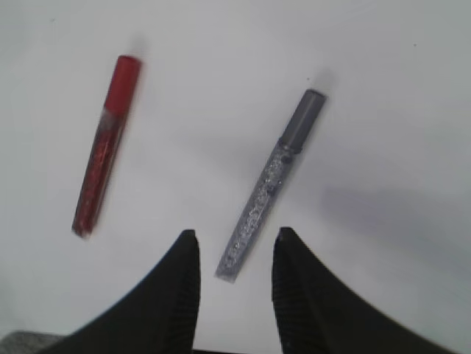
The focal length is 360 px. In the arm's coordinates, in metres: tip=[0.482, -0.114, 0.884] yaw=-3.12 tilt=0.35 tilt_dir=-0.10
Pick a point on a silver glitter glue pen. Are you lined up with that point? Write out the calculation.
Silver glitter glue pen: pixel (272, 181)
Where the gripper would land: (283, 155)
Offset right in the image ≈ -0.005 m
Offset up in the image ≈ -0.015 m
Image right, in the arm's axes = (cos(yaw), sin(yaw)) = (cos(-3.12), sin(-3.12)) = (-1.000, -0.022)
Image up, in the arm's axes = (-sin(yaw), cos(yaw)) = (0.022, -1.000)
Move = offset right × image right + offset up × image up = -0.005 × (-1.000, -0.022) + (-0.015) × (0.022, -1.000) = (0.005, 0.015) m
Goal = tip + move = (0.482, -0.114) + (0.005, 0.015) = (0.487, -0.099) m
Length of the move = √(0.005² + 0.015²) = 0.016 m
Lined up (within 0.02 m)? 0.016 < 0.02, so yes
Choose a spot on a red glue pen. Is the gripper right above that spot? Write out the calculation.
Red glue pen: pixel (107, 144)
Where the gripper would land: (283, 155)
Offset right in the image ≈ -0.111 m
Offset up in the image ≈ -0.006 m (as if seen from straight overhead; perspective puts the point's pixel above the landing spot)
Image right, in the arm's axes = (cos(yaw), sin(yaw)) = (cos(-3.12), sin(-3.12)) = (-1.000, -0.022)
Image up, in the arm's axes = (-sin(yaw), cos(yaw)) = (0.022, -1.000)
Move = offset right × image right + offset up × image up = -0.111 × (-1.000, -0.022) + (-0.006) × (0.022, -1.000) = (0.111, 0.008) m
Goal = tip + move = (0.482, -0.114) + (0.111, 0.008) = (0.593, -0.106) m
Length of the move = √(0.111² + 0.008²) = 0.111 m
Lined up (within 0.02 m)? 0.111 ≥ 0.02, so no
